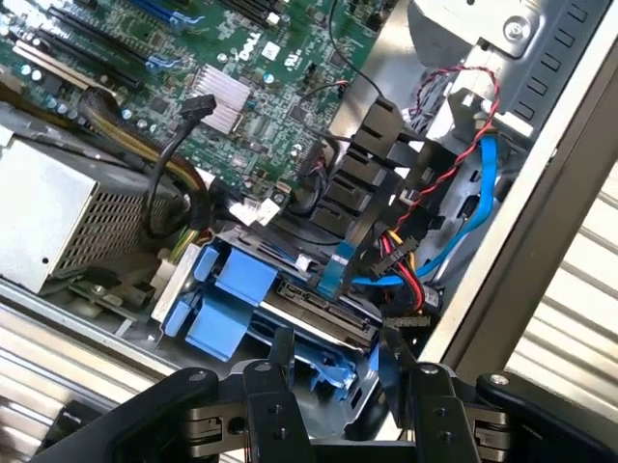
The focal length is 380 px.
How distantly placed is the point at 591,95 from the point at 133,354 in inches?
10.50

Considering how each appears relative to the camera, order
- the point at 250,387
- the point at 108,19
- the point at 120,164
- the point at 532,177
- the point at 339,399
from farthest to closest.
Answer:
the point at 108,19
the point at 120,164
the point at 339,399
the point at 532,177
the point at 250,387

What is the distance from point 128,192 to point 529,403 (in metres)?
0.217

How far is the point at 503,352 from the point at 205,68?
0.992 feet

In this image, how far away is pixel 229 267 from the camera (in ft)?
0.652

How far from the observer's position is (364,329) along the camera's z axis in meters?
0.211

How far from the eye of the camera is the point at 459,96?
0.205 metres

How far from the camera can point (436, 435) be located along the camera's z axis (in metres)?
0.076

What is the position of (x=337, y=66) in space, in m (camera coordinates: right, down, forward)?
(0.025, -0.150, 0.334)

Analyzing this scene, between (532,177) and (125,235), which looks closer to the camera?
(532,177)

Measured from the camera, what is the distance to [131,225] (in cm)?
25.3

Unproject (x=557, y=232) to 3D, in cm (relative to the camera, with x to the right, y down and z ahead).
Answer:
(13.0, -0.1, 19.6)

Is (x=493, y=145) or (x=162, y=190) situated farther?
(x=162, y=190)

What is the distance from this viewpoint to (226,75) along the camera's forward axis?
0.324 meters

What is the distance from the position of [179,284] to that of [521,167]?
0.187m

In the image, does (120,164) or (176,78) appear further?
(176,78)

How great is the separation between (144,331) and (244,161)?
17.6cm

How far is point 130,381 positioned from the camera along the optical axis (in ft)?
1.178

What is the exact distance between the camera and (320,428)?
214 millimetres

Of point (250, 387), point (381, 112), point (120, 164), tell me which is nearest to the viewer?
point (250, 387)

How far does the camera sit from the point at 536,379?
1.273ft

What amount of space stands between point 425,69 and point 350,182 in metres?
0.164

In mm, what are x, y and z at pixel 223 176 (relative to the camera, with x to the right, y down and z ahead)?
(-75, -52, 333)
